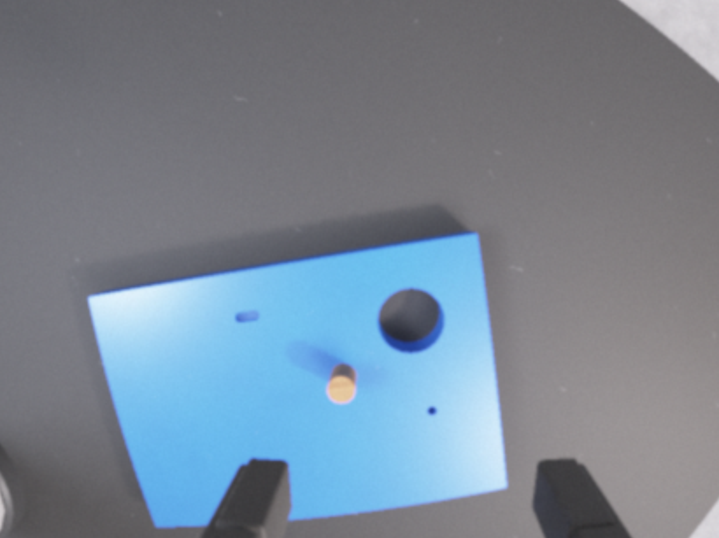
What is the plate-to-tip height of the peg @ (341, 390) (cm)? 2.2 cm.
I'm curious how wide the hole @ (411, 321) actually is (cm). 3.3 cm.
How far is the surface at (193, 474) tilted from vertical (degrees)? 90 degrees.
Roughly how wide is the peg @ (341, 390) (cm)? 1.3 cm.
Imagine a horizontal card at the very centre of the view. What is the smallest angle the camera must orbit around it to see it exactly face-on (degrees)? 7 degrees.
